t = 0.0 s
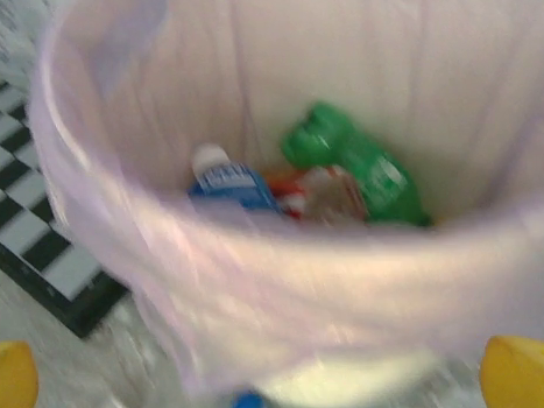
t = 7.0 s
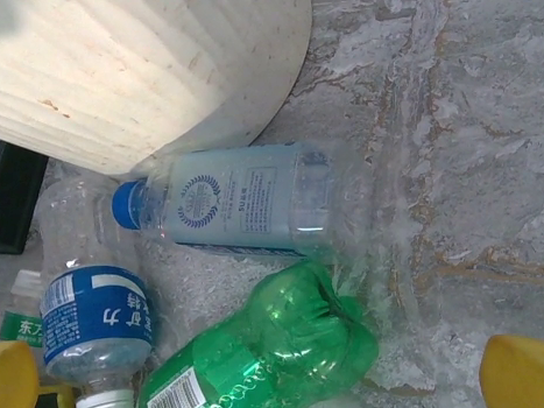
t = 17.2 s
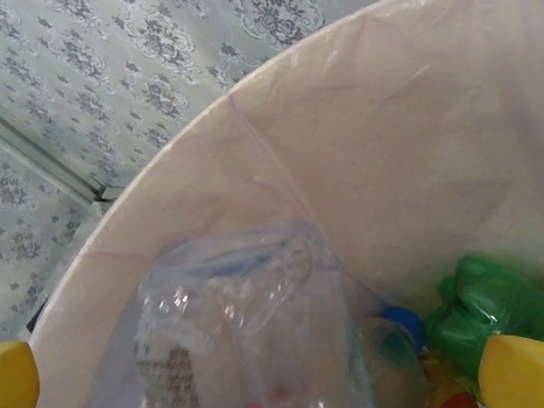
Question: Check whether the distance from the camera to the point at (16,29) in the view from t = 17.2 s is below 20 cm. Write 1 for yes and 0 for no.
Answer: 0

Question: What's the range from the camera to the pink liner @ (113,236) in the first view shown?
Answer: approximately 13.9 cm

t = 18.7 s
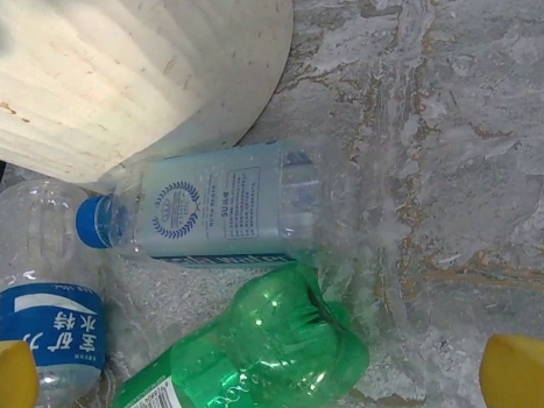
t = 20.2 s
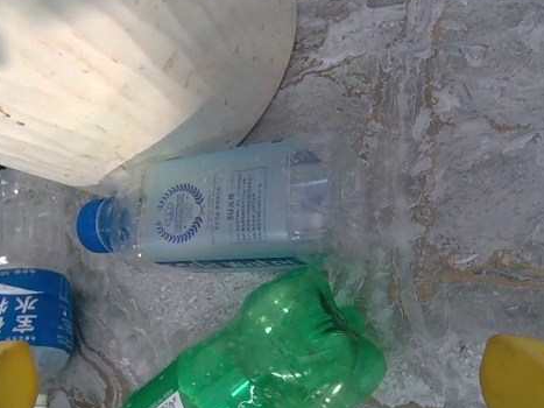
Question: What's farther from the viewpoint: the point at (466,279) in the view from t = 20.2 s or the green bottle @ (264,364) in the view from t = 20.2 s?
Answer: the point at (466,279) in the view from t = 20.2 s

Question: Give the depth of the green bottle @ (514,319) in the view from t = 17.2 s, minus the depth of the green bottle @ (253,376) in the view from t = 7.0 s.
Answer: 4.3 cm

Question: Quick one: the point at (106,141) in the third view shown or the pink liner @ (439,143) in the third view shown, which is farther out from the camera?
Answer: the point at (106,141) in the third view shown

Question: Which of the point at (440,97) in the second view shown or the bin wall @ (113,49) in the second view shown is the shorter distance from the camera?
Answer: the bin wall @ (113,49) in the second view shown

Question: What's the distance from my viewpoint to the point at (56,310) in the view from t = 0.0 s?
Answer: approximately 39.9 cm

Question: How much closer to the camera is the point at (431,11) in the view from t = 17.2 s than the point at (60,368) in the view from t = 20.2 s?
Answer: 11.0 cm

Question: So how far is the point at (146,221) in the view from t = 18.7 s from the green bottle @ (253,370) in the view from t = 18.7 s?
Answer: approximately 9.1 cm

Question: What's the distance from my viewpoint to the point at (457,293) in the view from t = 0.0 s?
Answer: approximately 13.9 cm

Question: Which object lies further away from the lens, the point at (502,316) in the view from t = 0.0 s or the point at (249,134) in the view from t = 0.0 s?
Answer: the point at (249,134) in the view from t = 0.0 s

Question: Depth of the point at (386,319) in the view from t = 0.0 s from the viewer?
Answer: approximately 14.8 cm

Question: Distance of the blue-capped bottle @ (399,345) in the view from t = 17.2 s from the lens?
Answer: approximately 24.4 cm

